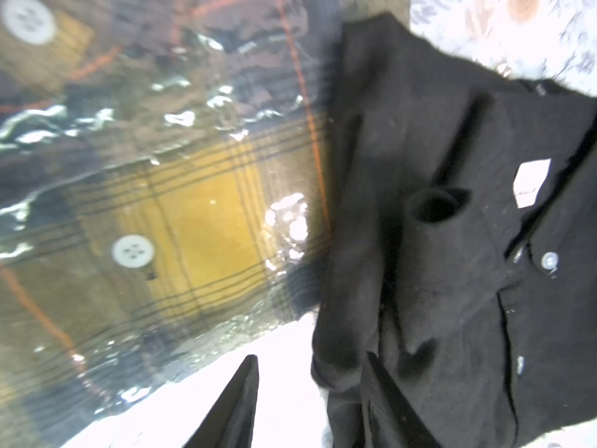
How far is pixel [377, 273] from me, looking through this camera, in m? No need to be exact. Answer in JSON.
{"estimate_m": 0.10}

how far is it pixel [286, 130] to pixel [354, 75]
Use m. No need to be exact. Answer in JSON.
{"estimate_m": 0.03}

Need depth of pixel [177, 311] from the camera. Use m. No need to be exact. Answer in JSON.
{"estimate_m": 0.10}

what's the real distance pixel [177, 311] to pixel [377, 273]
Use m. No need to be exact. Answer in JSON.
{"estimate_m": 0.08}

